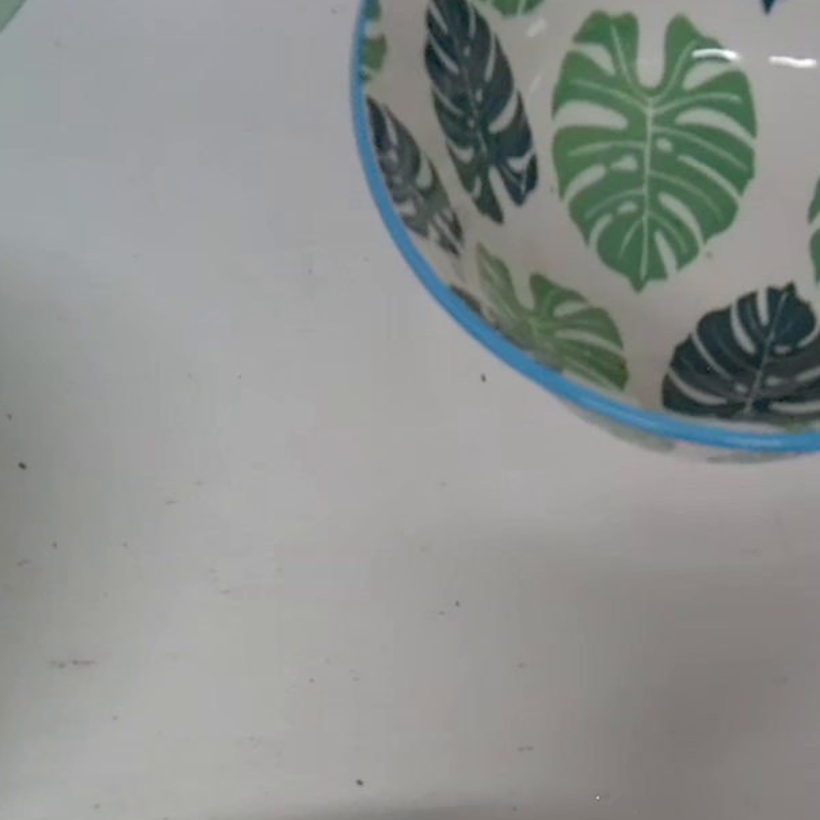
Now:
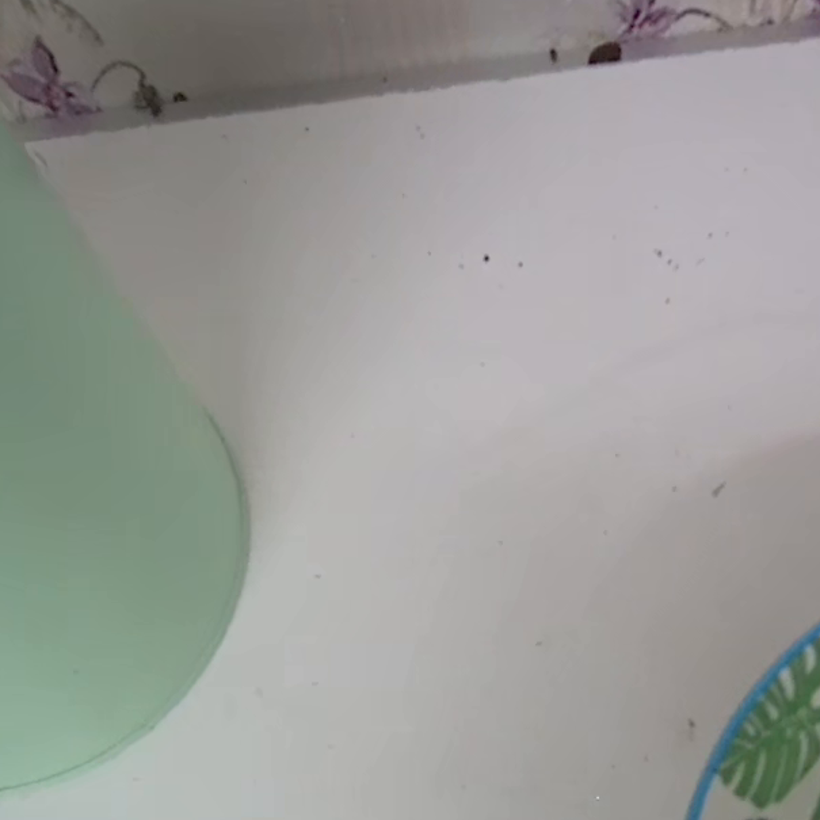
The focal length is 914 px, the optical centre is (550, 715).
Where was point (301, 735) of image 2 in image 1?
[89, 76]
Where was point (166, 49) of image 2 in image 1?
out of view
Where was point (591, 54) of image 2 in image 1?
out of view
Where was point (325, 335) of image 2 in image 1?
out of view
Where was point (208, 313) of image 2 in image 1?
out of view
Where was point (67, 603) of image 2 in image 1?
out of view
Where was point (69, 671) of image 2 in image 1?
out of view
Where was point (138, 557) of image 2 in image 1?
out of view
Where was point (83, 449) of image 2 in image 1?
out of view
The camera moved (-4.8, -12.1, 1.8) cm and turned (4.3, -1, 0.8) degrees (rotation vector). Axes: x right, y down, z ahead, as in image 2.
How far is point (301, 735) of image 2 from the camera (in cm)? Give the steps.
In image 1: (89, 76)
Lens distortion: small, but non-square pixels can throw off triangulation
Depth ≈ 19.8 cm
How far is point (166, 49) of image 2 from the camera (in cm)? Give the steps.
In image 1: out of view, so can't triangulate
Depth ≈ 26.6 cm
